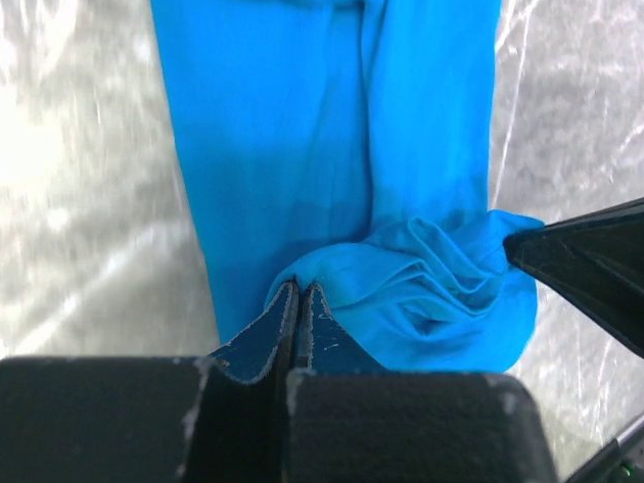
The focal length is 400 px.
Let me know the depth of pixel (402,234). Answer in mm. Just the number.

184

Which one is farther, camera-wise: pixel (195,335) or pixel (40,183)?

pixel (195,335)

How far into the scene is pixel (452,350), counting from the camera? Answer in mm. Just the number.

197

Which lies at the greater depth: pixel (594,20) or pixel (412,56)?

pixel (594,20)

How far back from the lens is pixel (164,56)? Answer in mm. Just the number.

162

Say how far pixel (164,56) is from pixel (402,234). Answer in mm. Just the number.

126

